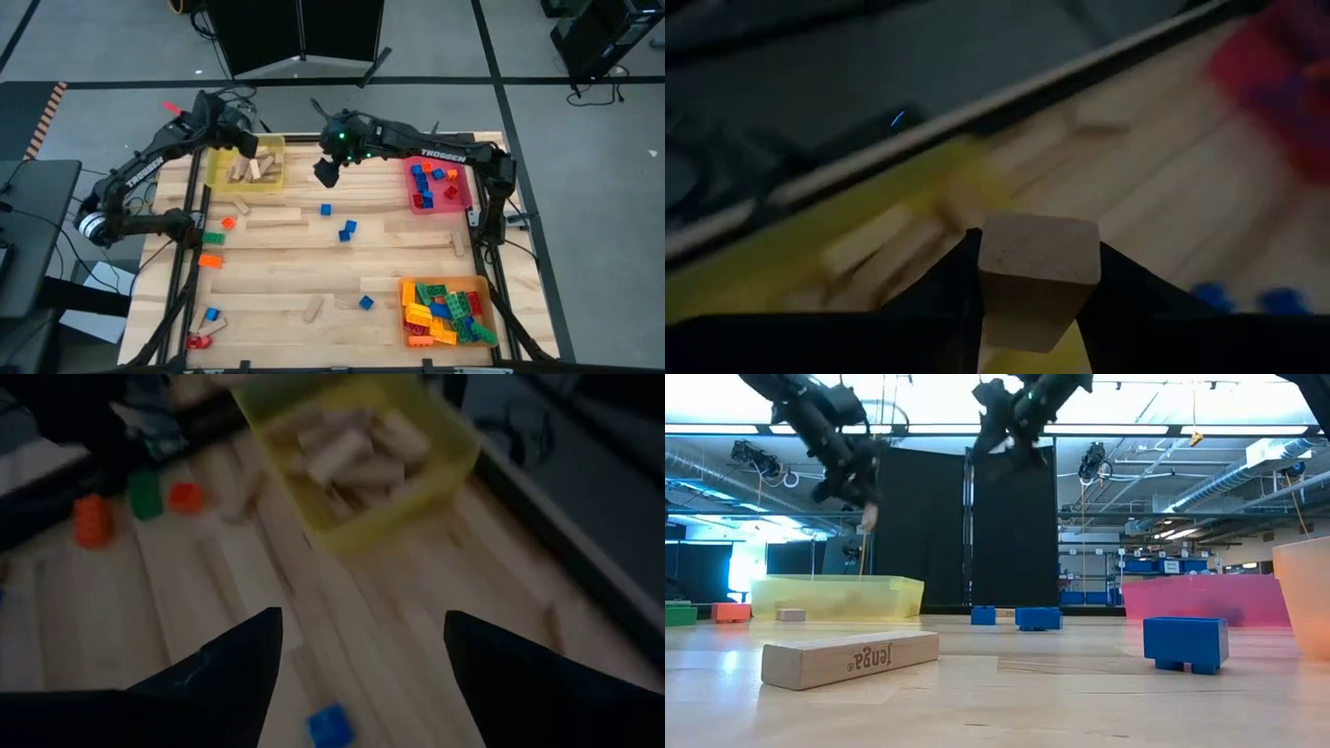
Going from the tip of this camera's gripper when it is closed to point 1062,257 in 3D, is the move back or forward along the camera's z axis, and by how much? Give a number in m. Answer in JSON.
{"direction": "back", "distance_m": 0.029}

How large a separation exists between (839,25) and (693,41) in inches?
18.96

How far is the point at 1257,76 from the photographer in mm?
451

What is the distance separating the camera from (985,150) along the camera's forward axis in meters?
0.345

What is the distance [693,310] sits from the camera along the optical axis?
23.2 cm

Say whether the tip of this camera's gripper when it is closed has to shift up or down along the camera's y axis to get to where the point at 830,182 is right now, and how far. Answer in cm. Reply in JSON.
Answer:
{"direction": "up", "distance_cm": 2.6}

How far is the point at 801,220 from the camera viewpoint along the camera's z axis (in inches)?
8.84

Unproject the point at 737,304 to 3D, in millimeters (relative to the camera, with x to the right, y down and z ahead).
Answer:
(-190, 83, 241)

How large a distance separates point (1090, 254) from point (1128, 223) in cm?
30.2

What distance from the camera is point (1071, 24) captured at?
1719 millimetres

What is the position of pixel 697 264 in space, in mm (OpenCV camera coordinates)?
(-180, 44, 198)

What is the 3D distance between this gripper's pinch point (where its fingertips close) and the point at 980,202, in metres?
0.189

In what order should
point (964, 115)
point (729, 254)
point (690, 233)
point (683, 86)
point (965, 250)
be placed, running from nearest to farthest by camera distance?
point (965, 250) < point (729, 254) < point (690, 233) < point (964, 115) < point (683, 86)

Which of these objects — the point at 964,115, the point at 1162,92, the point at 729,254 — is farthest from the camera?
the point at 1162,92

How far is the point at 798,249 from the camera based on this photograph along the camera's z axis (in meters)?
0.254

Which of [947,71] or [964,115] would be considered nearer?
[964,115]

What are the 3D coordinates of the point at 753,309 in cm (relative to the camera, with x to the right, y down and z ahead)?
(-18.0, 8.8, 24.3)

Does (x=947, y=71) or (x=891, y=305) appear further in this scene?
(x=947, y=71)

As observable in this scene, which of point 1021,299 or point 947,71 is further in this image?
point 947,71

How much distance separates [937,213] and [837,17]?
4.666ft

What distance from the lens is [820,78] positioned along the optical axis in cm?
124.6

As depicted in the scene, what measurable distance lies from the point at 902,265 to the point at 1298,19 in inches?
26.87

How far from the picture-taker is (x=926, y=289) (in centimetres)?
6.7

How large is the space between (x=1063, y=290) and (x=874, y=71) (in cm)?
142.1

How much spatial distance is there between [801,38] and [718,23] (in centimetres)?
27.1

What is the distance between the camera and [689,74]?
1.123 m

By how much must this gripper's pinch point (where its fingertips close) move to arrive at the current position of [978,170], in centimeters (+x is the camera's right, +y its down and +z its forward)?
(-2.8, -3.5, 17.6)
